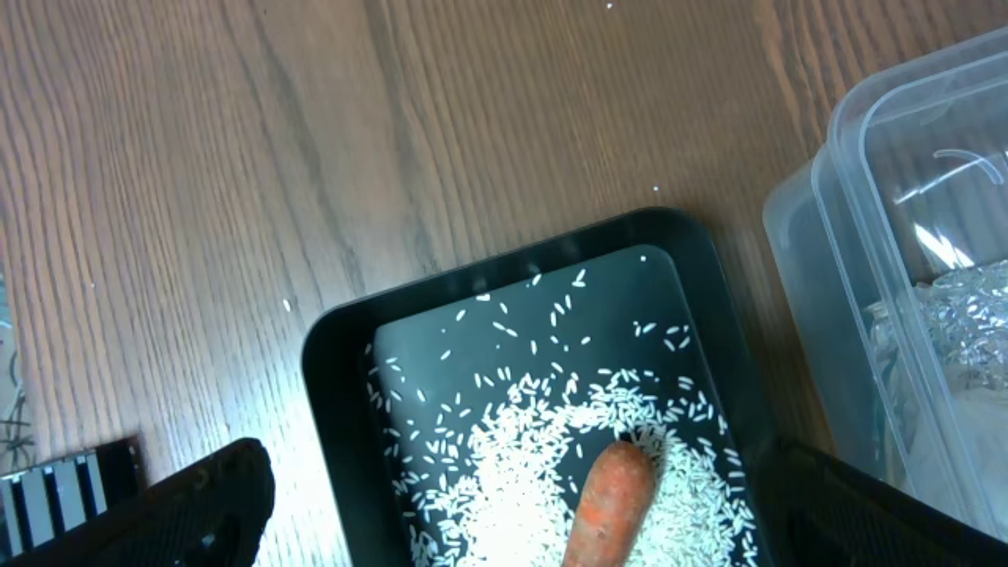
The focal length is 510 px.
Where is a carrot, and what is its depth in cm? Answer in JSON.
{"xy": [611, 501], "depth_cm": 22.0}
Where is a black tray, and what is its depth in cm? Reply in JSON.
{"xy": [337, 363], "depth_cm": 25.0}
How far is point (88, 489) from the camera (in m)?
0.262
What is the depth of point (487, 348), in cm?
25.7
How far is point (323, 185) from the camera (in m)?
0.277
